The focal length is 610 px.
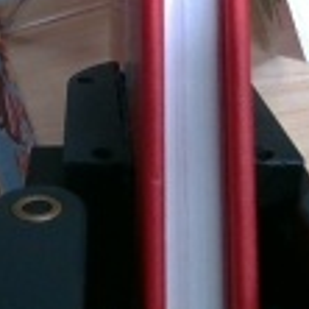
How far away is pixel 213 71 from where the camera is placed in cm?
7.5

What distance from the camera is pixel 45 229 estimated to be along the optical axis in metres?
0.071

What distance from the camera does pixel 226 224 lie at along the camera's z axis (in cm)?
7.4

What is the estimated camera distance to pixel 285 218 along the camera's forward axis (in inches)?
3.30

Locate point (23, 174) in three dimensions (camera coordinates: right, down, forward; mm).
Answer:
(-54, 8, 246)

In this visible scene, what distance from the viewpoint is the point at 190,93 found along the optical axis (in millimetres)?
74

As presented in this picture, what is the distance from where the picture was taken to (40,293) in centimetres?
6.1

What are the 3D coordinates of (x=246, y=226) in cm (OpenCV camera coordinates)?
(1.0, 0.8, 7.2)

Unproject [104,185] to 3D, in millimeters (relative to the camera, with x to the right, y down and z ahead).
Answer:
(-7, 4, 85)

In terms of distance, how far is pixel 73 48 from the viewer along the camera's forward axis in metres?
0.309

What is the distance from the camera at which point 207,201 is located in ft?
0.240

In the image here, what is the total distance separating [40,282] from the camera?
0.062 m
